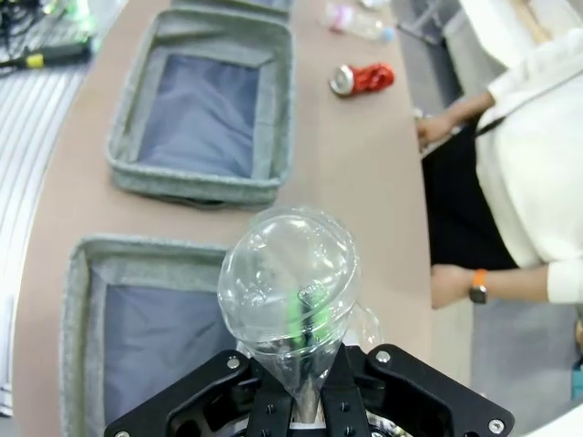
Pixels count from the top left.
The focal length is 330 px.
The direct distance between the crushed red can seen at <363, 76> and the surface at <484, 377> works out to 158 cm.
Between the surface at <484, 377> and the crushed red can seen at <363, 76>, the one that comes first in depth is the crushed red can seen at <363, 76>.
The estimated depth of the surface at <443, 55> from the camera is 241 cm.
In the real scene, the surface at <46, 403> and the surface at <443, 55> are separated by 315 cm, point to point.
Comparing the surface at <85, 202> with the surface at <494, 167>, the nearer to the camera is the surface at <85, 202>.
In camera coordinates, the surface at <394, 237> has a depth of 51 cm.
